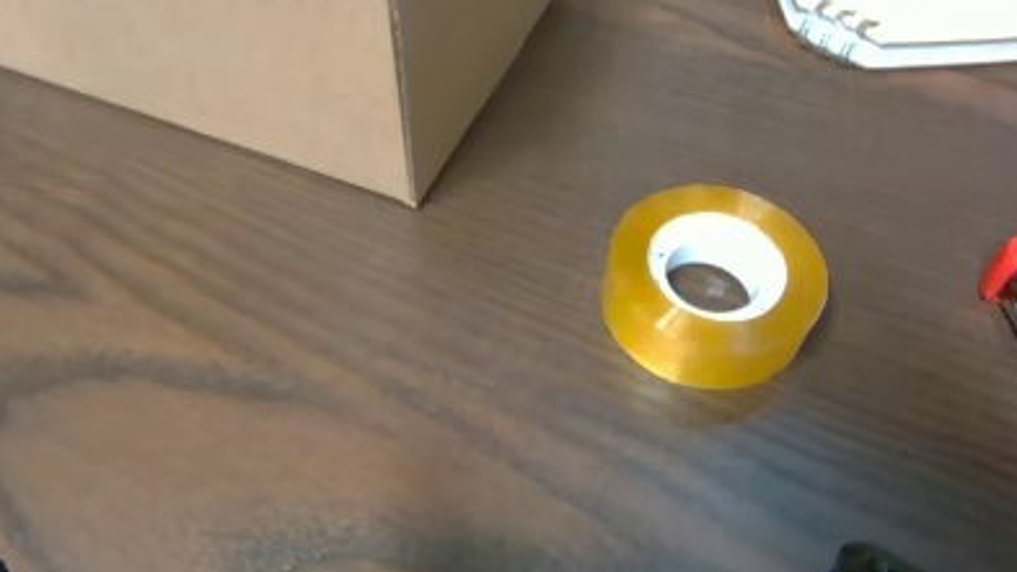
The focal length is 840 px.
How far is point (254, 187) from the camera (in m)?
0.274
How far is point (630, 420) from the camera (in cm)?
21.7
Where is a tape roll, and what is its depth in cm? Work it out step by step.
Pixel: (702, 223)
Edges: (609, 269), (823, 307)
Size in the image = sqrt((823 - 609)^2 + (307 - 269)^2) = 217 px
Real size: about 5.4 cm
Distance from the camera = focal length * real size / size in the image = 840 * 5.4 / 217 = 20.9 cm
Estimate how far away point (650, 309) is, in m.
0.215
